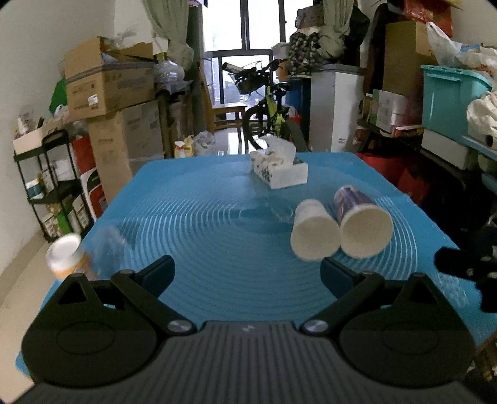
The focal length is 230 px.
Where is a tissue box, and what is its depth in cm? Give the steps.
Location: (278, 169)
Edges: (274, 136), (283, 187)
Size in pixels = sqrt((283 - 274)**2 + (187 - 136)**2) = 52 px
Actual size ~ 11.4 cm
Distance from the camera = focal length * actual size / size in pixels = 230 * 11.4 / 52 = 50.4 cm
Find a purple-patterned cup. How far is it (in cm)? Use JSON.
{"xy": [362, 222], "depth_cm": 27.9}
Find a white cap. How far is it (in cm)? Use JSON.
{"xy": [67, 255], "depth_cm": 18.8}
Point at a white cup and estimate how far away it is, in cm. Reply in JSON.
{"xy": [314, 228], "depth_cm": 28.2}
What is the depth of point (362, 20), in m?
1.390
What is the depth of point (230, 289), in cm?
26.3
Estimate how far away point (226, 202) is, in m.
0.445
